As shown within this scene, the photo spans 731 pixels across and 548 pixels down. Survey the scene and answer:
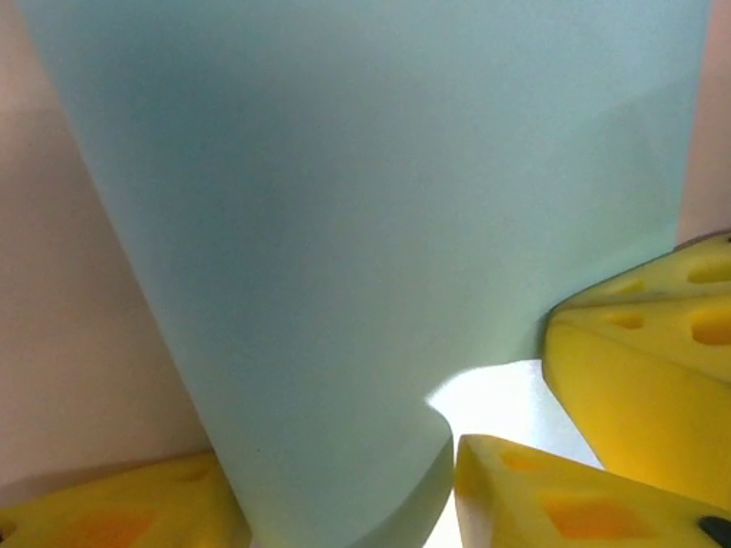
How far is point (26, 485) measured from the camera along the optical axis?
0.075 metres

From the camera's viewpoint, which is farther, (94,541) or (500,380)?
(500,380)

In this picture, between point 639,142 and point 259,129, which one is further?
point 639,142

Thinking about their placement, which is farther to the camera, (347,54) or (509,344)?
(509,344)

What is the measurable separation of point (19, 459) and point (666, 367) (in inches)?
3.44

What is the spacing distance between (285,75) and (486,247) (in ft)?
0.136

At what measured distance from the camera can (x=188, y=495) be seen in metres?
0.072

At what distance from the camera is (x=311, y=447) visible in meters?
0.087

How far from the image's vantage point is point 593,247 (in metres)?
0.100

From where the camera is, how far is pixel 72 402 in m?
0.073

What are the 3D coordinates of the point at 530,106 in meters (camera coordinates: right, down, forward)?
(0.023, -0.024, 0.081)

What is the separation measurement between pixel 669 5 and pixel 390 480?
0.285ft

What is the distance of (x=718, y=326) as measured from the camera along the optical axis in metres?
0.088

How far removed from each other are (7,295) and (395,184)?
49 millimetres

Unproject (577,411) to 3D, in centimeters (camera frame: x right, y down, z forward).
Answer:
(3.5, 2.3, 9.6)

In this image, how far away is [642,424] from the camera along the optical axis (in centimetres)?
8.5

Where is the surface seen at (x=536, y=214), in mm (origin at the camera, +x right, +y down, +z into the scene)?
(27, -9, 90)

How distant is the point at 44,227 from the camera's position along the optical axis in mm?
61

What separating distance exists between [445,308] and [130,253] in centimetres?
4.7

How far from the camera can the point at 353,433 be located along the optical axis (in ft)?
0.296
